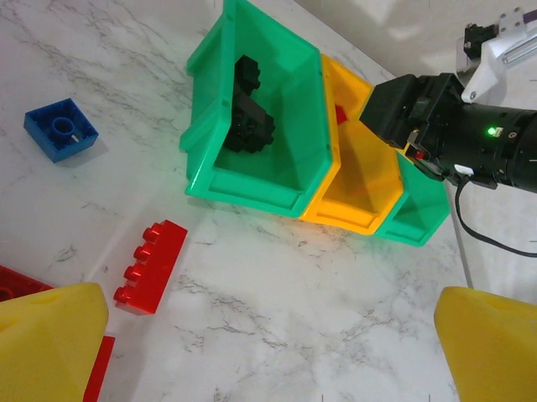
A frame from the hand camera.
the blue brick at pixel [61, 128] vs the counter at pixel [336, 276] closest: The blue brick.
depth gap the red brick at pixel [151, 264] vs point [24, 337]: 16.0 centimetres.
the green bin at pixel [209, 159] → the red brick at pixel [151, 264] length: 8.7 centimetres.
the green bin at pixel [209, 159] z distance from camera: 25.0 centimetres.
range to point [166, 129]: 29.8 centimetres.
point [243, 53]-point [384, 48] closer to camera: Point [243, 53].
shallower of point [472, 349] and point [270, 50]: Point [472, 349].
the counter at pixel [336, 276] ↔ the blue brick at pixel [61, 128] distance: 30.4 centimetres.
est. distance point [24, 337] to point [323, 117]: 29.7 centimetres.
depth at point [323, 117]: 32.0 centimetres.
